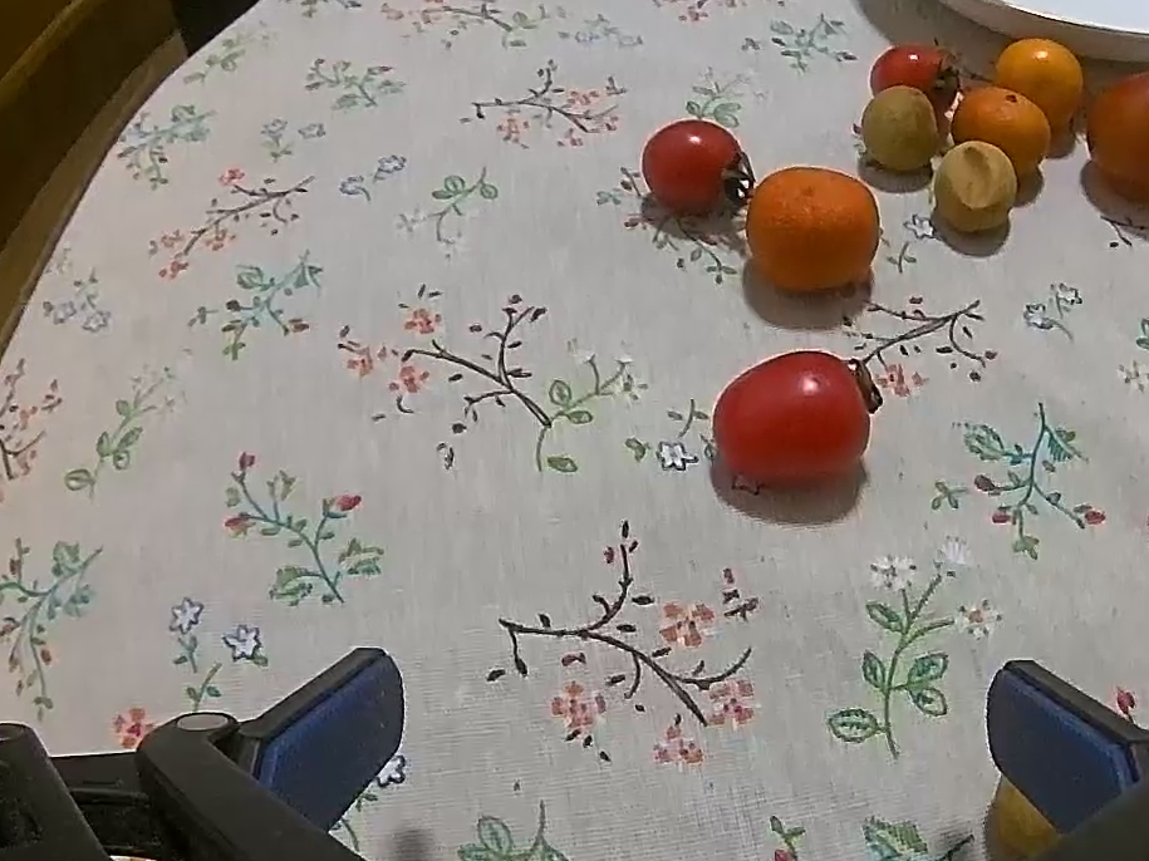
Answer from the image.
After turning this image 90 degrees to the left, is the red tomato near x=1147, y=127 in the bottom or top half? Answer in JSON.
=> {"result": "top"}
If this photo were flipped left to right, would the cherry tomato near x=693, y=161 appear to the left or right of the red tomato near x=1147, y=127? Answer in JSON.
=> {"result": "right"}
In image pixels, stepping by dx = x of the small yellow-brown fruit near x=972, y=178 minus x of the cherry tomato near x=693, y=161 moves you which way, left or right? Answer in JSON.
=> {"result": "right"}
